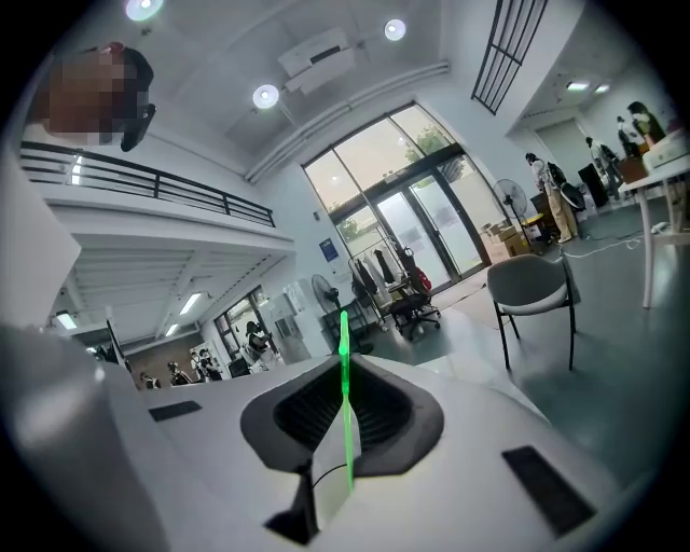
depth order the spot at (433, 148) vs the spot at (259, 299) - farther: spot at (259, 299)
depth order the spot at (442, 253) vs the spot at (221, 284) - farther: spot at (221, 284)
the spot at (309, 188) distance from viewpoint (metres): 3.58
